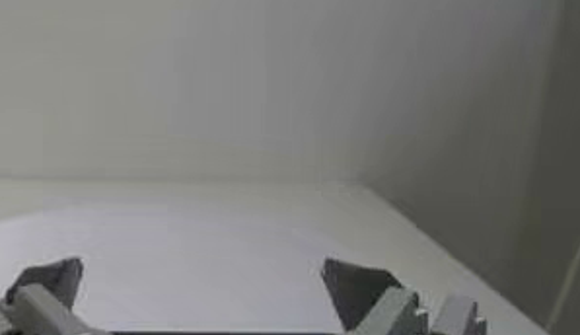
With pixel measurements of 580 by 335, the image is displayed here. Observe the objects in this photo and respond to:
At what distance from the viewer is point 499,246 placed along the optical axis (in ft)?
2.796

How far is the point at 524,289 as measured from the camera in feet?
2.882

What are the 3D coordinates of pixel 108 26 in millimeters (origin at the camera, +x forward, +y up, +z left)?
(668, 154, 199)

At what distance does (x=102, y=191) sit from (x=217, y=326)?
31.1cm

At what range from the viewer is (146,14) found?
0.674m

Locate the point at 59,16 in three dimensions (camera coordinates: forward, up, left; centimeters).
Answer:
(65.4, 16.4, 25.0)

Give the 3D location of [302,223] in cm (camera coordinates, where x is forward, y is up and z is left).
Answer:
(63.8, -5.3, -0.9)

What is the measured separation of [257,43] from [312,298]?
336mm

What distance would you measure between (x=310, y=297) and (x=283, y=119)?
1.001 ft

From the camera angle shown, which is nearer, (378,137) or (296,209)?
(296,209)

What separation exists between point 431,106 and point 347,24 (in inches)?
5.55

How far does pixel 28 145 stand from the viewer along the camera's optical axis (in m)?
0.683

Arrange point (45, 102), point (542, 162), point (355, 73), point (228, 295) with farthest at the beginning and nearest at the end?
point (542, 162) > point (355, 73) > point (45, 102) > point (228, 295)

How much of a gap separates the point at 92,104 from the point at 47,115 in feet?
0.172

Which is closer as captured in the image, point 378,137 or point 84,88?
point 84,88

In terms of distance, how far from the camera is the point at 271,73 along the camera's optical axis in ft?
2.377

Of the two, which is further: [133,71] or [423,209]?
[423,209]

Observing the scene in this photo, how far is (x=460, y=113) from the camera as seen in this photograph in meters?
0.790

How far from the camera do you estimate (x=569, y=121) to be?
82.3 cm

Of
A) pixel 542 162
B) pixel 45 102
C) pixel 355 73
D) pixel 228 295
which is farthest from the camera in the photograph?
pixel 542 162

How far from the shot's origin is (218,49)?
70.3cm

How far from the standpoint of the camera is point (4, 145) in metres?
0.677

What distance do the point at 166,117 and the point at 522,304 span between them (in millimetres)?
515
